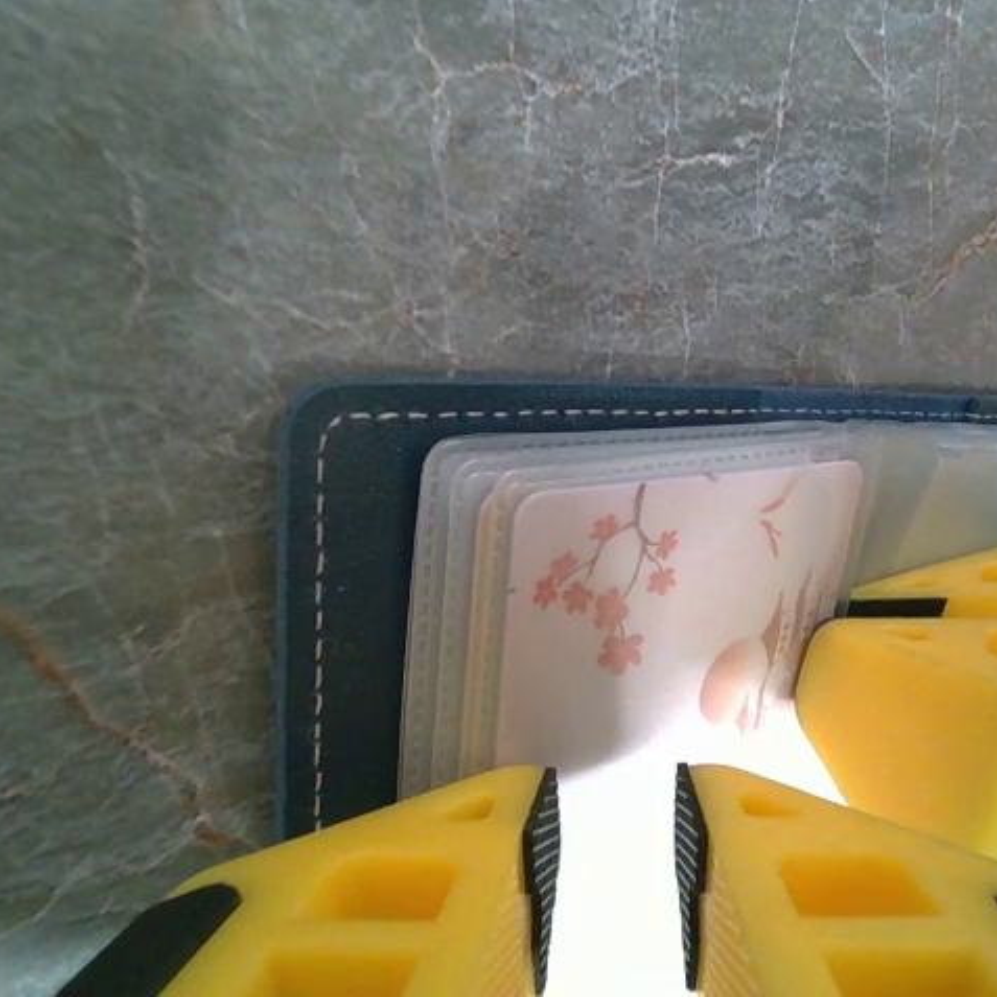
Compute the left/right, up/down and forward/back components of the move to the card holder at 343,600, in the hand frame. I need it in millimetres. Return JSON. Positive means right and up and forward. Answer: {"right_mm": -27, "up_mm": 27, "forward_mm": -1}
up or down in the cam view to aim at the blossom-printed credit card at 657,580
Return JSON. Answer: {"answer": "up"}
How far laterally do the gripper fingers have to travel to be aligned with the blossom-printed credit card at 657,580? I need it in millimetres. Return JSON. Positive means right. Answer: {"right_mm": 5}
